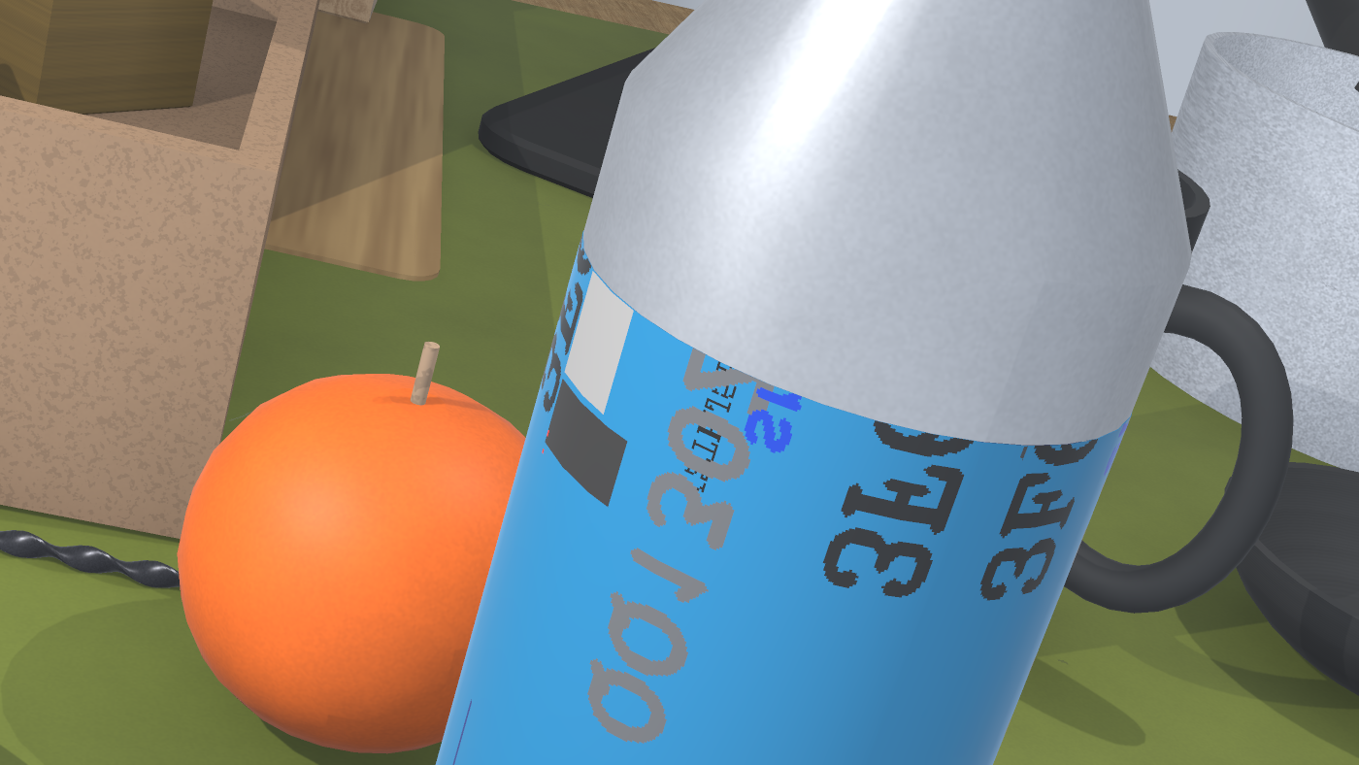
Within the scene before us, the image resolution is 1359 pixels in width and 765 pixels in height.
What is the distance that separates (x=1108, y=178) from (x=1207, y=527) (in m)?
0.206

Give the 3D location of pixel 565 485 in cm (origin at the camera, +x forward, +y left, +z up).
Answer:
(24.1, 1.3, -1.2)

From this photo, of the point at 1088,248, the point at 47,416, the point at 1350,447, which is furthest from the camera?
the point at 1350,447

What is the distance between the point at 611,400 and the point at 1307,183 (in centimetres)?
42.0

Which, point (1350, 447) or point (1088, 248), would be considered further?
point (1350, 447)

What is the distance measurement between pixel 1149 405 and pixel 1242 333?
8.74 inches

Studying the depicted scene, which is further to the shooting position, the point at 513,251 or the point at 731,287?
the point at 513,251

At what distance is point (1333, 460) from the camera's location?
2.018ft

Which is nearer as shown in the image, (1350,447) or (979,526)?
(979,526)

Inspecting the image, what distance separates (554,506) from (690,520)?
0.84 inches

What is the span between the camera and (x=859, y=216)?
213 mm

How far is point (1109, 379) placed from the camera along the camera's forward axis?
0.751 feet

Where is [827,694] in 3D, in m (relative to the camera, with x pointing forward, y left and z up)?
(0.233, -0.017, -0.035)

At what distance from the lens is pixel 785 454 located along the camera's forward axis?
0.730ft

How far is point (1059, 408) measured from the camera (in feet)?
0.739

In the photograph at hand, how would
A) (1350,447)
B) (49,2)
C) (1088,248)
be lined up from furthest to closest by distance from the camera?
1. (1350,447)
2. (49,2)
3. (1088,248)

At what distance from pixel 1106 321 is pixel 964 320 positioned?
0.018 meters

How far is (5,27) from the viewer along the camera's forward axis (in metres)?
0.564

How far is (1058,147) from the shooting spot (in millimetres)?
217

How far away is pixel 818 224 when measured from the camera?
214 mm

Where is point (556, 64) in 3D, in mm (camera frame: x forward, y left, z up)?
(794, 47, 123)

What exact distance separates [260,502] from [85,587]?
6.7 centimetres

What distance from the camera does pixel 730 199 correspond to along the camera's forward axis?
8.60 inches
